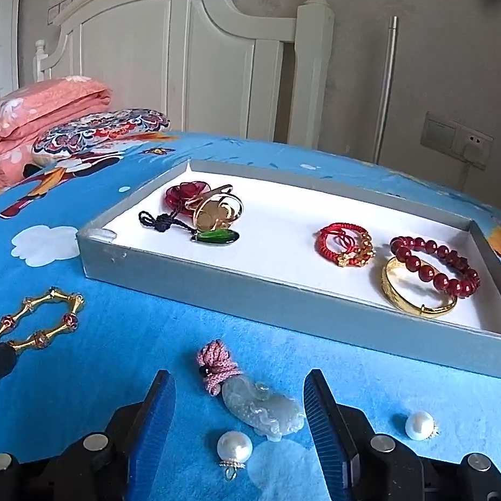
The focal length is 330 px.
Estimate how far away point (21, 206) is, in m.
0.306
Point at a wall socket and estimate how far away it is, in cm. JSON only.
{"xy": [448, 137], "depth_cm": 60.8}
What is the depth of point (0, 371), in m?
0.136
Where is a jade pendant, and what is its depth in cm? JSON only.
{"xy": [220, 237], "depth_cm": 23.9}
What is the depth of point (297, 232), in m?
0.262
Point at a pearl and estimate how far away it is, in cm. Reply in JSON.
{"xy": [232, 447], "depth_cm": 11.8}
